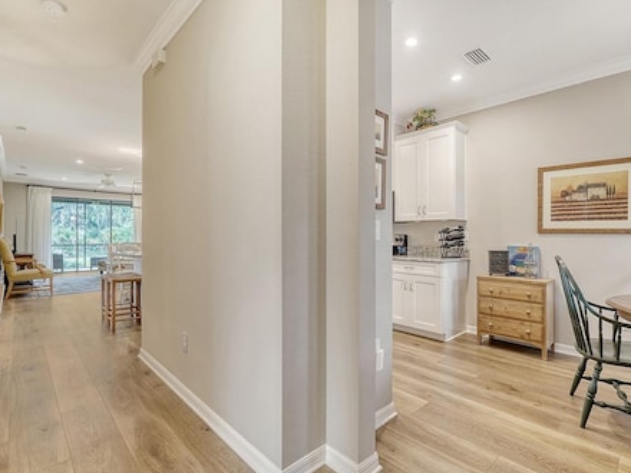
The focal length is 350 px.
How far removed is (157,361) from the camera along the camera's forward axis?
292 centimetres

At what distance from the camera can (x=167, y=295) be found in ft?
8.98

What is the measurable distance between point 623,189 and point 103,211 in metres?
12.7

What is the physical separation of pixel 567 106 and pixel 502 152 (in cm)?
70

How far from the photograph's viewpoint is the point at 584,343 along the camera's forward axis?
2.02m

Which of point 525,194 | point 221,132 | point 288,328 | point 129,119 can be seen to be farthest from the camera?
point 129,119

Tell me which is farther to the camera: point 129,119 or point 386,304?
point 129,119

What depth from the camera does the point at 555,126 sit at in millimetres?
3213

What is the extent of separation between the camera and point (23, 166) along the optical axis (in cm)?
840

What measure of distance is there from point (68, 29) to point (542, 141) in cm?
427

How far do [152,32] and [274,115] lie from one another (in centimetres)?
195

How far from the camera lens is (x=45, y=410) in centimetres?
240

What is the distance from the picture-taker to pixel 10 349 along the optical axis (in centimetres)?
369

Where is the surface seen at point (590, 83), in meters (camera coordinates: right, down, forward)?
(2.56, -1.42, 2.97)

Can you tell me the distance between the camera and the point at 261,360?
1.70m

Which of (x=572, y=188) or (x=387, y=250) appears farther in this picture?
(x=572, y=188)

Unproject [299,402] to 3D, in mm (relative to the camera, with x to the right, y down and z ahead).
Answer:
(-63, 764, 1644)

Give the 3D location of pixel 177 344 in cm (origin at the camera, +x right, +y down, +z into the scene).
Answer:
(-95, 75, 257)

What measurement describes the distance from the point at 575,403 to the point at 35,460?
10.3ft

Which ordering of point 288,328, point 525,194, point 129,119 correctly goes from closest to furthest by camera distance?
point 288,328
point 525,194
point 129,119

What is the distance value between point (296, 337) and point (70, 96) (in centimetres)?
424

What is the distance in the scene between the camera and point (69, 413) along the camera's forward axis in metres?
2.35

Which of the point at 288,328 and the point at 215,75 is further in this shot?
the point at 215,75
